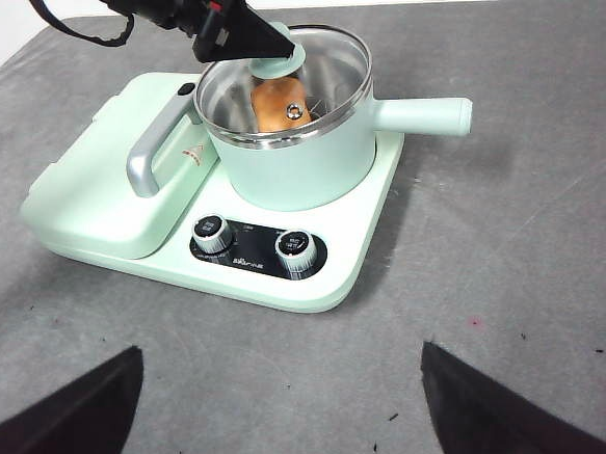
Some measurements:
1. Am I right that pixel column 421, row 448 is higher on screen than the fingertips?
no
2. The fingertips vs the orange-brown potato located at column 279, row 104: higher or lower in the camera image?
lower
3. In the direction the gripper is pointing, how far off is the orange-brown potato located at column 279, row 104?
0.320 metres
